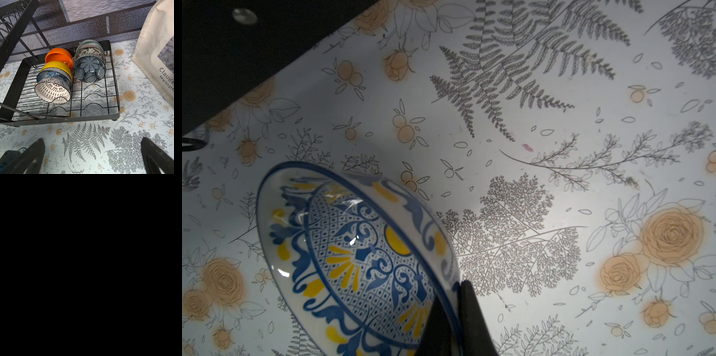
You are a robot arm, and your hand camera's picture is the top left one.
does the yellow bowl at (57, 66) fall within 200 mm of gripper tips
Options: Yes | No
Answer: No
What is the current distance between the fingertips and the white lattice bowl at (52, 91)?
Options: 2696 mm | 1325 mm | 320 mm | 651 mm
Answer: 320 mm
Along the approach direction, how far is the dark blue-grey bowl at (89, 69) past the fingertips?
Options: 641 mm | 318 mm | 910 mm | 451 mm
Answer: 318 mm
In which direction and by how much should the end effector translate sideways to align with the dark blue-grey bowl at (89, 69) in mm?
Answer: 13 mm left.
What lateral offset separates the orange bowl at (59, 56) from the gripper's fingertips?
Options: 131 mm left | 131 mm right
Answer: 131 mm left
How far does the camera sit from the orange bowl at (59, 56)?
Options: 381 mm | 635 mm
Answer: 381 mm
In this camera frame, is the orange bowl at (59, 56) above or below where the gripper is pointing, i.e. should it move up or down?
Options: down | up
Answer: up
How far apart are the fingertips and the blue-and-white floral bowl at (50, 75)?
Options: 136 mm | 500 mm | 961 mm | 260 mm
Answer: 260 mm
